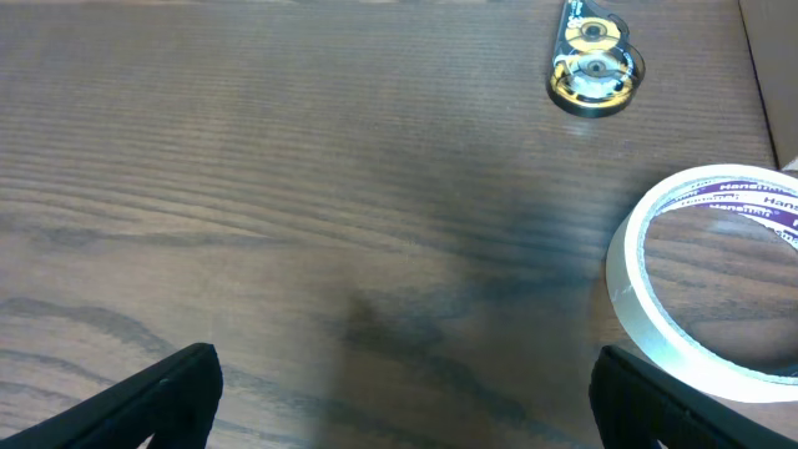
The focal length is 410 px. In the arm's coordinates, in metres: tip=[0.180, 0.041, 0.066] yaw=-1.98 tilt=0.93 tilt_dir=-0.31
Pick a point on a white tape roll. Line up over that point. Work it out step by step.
White tape roll: pixel (749, 191)
Spot straight below the gripper: (424, 393)
Error right in the picture ≈ 0.140 m
Error up in the picture ≈ 0.077 m
Picture right, in the arm's axes = (cos(yaw), sin(yaw)) = (cos(-1.98), sin(-1.98)) = (-0.398, -0.917)
Picture up, in the arm's axes = (-sin(yaw), cos(yaw)) = (0.917, -0.398)
Move = error right × picture right + error up × picture up = 0.140 × (-0.398, -0.917) + 0.077 × (0.917, -0.398) = (0.015, -0.159) m
Goal = tip + move = (0.180, 0.041) + (0.015, -0.159) = (0.195, -0.118) m
Distance to move = √(0.015² + (-0.159)²) = 0.160 m
Lined up before moving (within 0.02 m)? 0.160 ≥ 0.02, so no
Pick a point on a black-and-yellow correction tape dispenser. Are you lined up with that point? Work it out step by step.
Black-and-yellow correction tape dispenser: pixel (596, 74)
Spot straight below the gripper: (424, 393)
Error right in the picture ≈ 0.094 m
Error up in the picture ≈ 0.154 m
Picture right, in the arm's axes = (cos(yaw), sin(yaw)) = (cos(-1.98), sin(-1.98)) = (-0.398, -0.917)
Picture up, in the arm's axes = (-sin(yaw), cos(yaw)) = (0.917, -0.398)
Move = error right × picture right + error up × picture up = 0.094 × (-0.398, -0.917) + 0.154 × (0.917, -0.398) = (0.104, -0.147) m
Goal = tip + move = (0.180, 0.041) + (0.104, -0.147) = (0.284, -0.106) m
Distance to move = √(0.104² + (-0.147)²) = 0.180 m
Lined up (within 0.02 m)? 0.180 ≥ 0.02, so no
